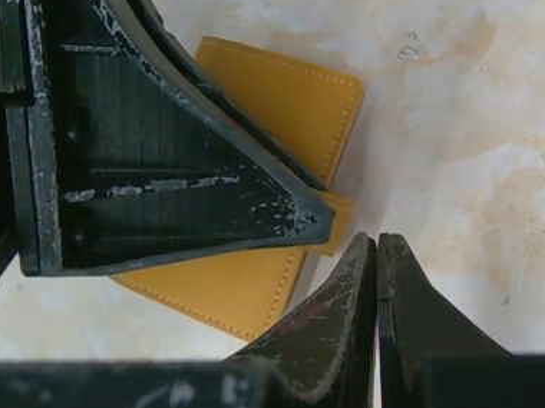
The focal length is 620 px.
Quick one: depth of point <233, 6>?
About 27.4 centimeters.
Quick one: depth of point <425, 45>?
About 23.2 centimeters.
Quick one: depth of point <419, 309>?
About 9.4 centimeters.
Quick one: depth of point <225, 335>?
About 25.1 centimeters.
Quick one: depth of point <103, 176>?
About 18.5 centimeters.
